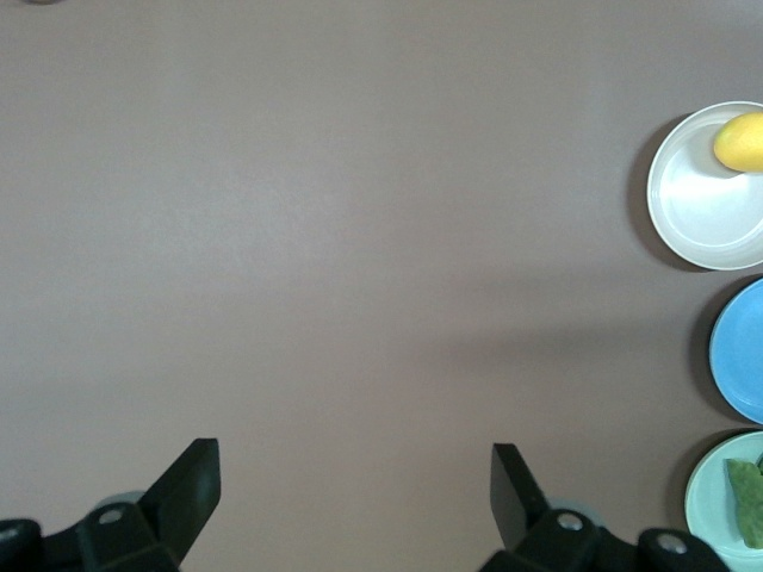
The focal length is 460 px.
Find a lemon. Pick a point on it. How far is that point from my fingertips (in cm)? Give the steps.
Where the fingertips would meet: pixel (356, 465), depth ≈ 16.4 cm
Lemon: pixel (742, 142), depth ≈ 50.6 cm
Ahead = object depth - fingertip depth = 50.6 - 16.4 = 34.2 cm
Right of the fingertips ≈ 40.5 cm
Down from the fingertips ≈ -22.7 cm
Total distance = √(ahead² + right² + down²) = √(34.2² + 40.5² + (-22.7)²) = 57.7 cm
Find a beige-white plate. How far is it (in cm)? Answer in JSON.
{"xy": [698, 203], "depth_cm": 56.2}
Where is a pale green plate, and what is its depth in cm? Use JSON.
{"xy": [714, 489], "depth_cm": 59.8}
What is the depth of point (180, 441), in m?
0.61
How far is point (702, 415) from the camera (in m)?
0.60
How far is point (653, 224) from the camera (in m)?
0.57
